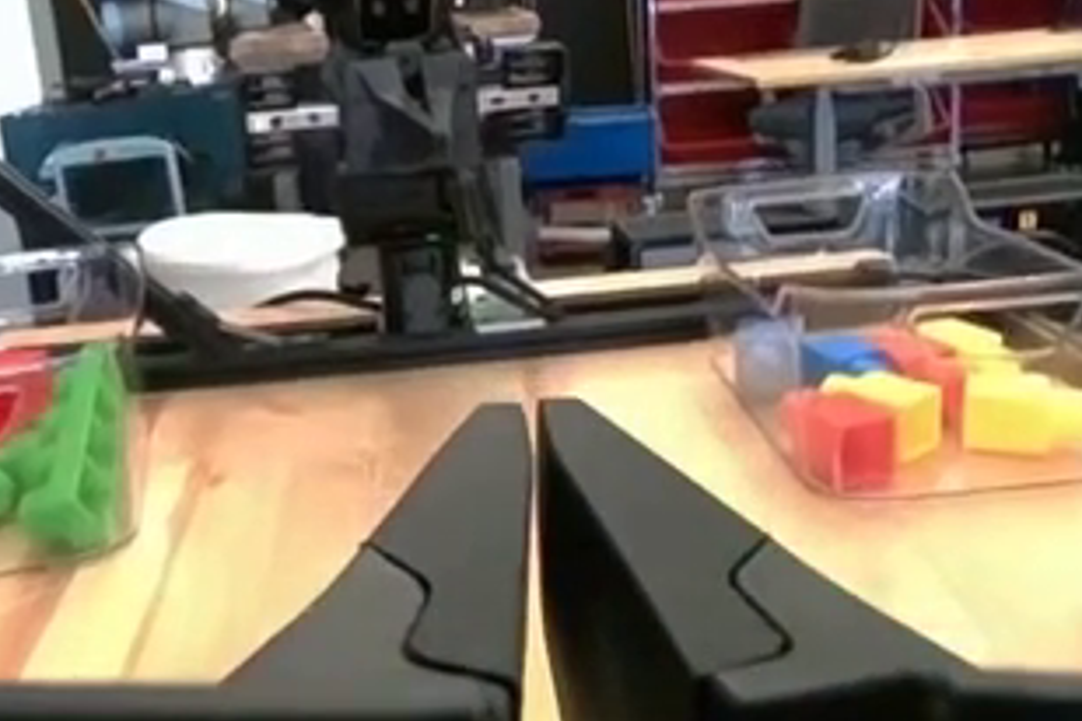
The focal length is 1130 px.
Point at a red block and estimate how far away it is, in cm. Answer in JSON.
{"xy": [835, 421], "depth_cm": 53.9}
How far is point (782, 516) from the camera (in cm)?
52.8
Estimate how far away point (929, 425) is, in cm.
53.0
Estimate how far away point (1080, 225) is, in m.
2.470
